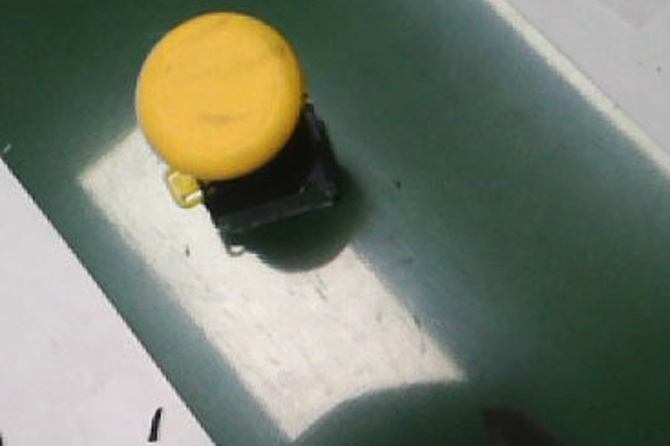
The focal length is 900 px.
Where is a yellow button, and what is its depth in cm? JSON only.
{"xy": [223, 84], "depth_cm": 19.5}
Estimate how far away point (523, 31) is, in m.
0.259
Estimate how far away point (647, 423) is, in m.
0.233
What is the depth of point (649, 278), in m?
0.239
